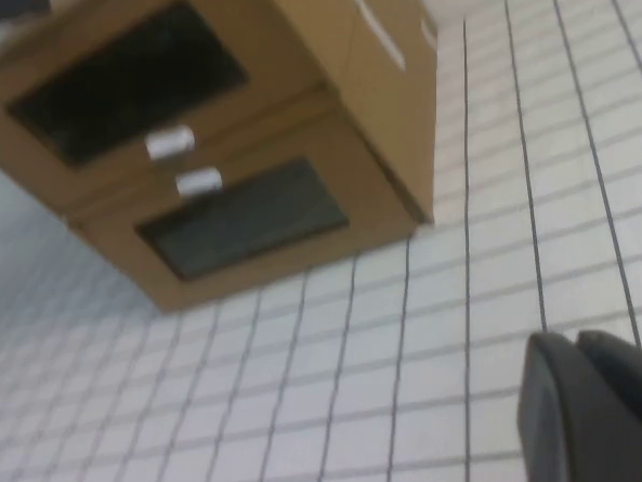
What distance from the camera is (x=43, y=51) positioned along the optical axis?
44.0 centimetres

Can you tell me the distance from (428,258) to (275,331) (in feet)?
0.452

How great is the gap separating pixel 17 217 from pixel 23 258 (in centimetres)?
16.5

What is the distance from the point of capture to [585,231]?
42.0 cm

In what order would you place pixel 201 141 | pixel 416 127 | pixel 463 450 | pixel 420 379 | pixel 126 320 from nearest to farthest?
pixel 463 450, pixel 420 379, pixel 201 141, pixel 416 127, pixel 126 320

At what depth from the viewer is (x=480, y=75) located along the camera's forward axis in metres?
0.629

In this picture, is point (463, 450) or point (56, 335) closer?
point (463, 450)

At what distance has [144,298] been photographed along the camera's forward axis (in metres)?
0.695

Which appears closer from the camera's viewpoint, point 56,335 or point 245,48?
point 245,48

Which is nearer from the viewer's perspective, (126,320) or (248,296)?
(248,296)

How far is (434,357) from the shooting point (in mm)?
416

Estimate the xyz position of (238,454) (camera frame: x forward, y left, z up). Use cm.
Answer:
(45.5, 5.7, -14.9)

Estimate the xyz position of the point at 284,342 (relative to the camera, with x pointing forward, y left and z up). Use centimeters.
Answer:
(51.1, 2.9, -8.0)

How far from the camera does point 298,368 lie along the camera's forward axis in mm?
480

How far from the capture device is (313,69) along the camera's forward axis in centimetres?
42.6

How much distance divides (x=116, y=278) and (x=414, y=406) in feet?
1.566

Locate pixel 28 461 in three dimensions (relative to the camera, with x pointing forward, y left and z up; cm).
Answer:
(60.5, 27.0, -20.5)

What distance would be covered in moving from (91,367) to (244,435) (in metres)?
0.262

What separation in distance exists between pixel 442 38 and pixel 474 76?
0.116m

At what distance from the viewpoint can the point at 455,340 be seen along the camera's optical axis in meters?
0.417

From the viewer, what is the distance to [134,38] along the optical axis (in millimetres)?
427

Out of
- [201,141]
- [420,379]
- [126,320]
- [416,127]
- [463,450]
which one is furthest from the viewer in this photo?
[126,320]

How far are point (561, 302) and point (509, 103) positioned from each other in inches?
9.28
